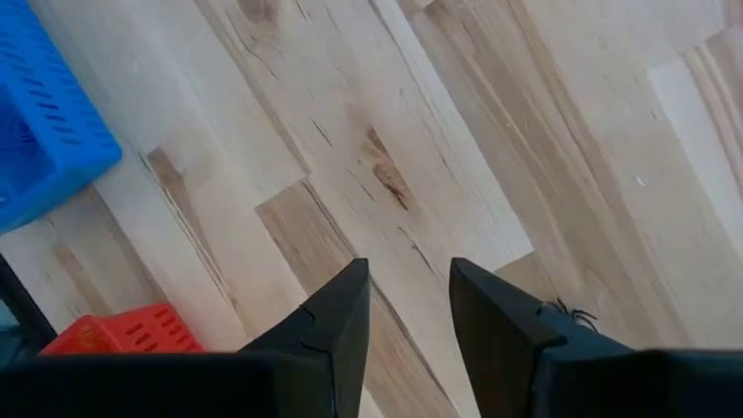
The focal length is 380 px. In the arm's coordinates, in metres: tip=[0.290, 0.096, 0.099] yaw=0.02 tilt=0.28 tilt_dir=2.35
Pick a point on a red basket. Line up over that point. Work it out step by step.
Red basket: pixel (148, 330)
Spot straight below the gripper: (434, 211)
Gap right in the picture ≈ -0.163 m
Gap up in the picture ≈ -0.070 m
Picture right, in the arm's axes = (cos(yaw), sin(yaw)) = (cos(0.02), sin(0.02)) = (1.000, 0.020)
Picture up, in the arm's axes = (-sin(yaw), cos(yaw)) = (-0.020, 1.000)
Move = gap right × picture right + gap up × picture up = -0.163 × (1.000, 0.020) + (-0.070) × (-0.020, 1.000) = (-0.162, -0.073) m
Target = tip + move = (0.290, 0.096) + (-0.162, -0.073) = (0.128, 0.023) m
Distance to move = √((-0.162)² + (-0.073)²) = 0.178 m
Lined up before the move (within 0.02 m)? 0.178 ≥ 0.02, so no
